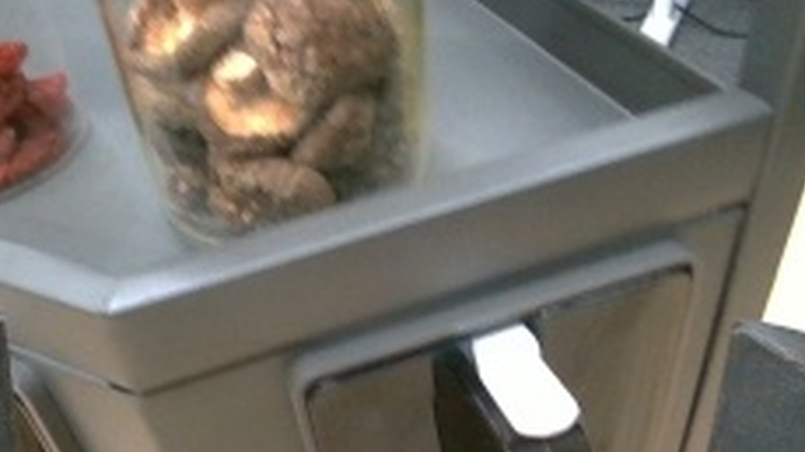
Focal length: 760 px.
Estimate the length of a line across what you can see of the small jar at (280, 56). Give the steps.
Real size ~ 5.9 cm
Endpoints: (117, 56), (421, 56)
Size in pixels = 421 - 117 = 304 px
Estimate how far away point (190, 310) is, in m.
0.128
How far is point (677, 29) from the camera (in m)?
1.678
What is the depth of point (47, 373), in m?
0.155
